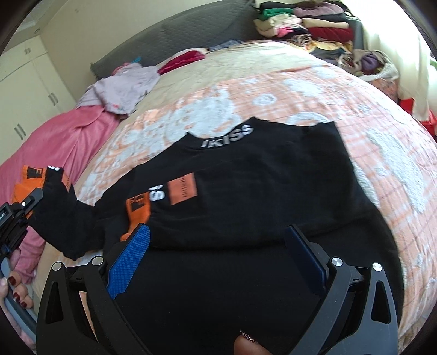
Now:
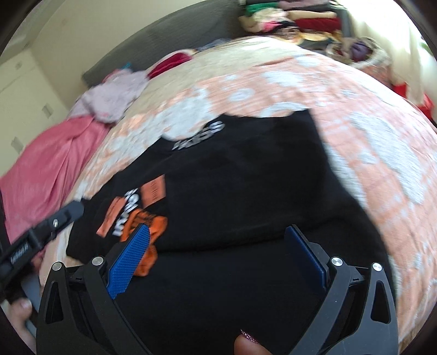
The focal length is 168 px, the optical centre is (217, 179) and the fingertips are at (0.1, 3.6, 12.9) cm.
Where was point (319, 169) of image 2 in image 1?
[347, 178]
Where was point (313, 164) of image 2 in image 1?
[341, 173]
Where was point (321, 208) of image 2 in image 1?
[348, 212]
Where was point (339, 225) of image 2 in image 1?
[361, 226]
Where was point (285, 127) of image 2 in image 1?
[315, 136]
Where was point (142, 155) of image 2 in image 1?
[166, 150]
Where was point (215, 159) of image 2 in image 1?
[248, 162]
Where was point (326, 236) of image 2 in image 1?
[351, 236]
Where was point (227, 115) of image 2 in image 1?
[259, 119]
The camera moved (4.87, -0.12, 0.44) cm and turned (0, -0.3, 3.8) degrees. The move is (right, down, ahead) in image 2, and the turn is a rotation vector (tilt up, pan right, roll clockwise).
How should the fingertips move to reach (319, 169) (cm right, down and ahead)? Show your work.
Same point in image 1: (347, 178)
Lens distortion: too large to triangulate
Depth ≈ 15.2 cm
Right of the camera ≈ 10.7 cm
Down from the camera ≈ -1.0 cm
Offset = (right, down, depth) - fingertips = (10.7, -1.0, 15.2) - (0.1, 3.6, 12.9) = (10.6, -4.6, 2.3) cm
Between the fingers? no
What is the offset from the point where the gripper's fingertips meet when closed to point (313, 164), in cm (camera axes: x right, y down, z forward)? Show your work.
Same point in image 1: (341, 173)
Lens distortion: too large to triangulate
Depth ≈ 16.0 cm
Right of the camera ≈ 10.4 cm
Down from the camera ≈ -1.6 cm
Offset = (right, down, depth) - fingertips = (10.4, -1.6, 16.0) - (0.1, 3.6, 12.9) = (10.3, -5.2, 3.1) cm
Between the fingers? no
